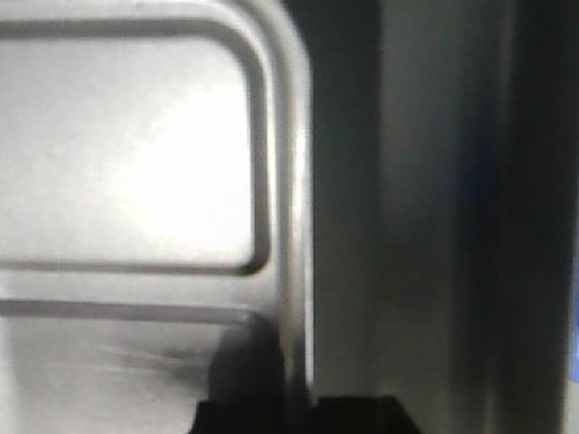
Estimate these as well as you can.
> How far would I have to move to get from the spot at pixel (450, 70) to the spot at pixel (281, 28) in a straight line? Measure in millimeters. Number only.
33
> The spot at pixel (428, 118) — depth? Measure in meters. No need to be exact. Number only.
0.13
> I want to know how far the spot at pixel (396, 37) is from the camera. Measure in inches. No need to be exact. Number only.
5
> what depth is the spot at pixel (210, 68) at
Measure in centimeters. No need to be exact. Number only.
11
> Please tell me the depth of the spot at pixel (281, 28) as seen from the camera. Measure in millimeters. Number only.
106
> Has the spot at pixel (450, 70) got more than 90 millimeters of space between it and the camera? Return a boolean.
true
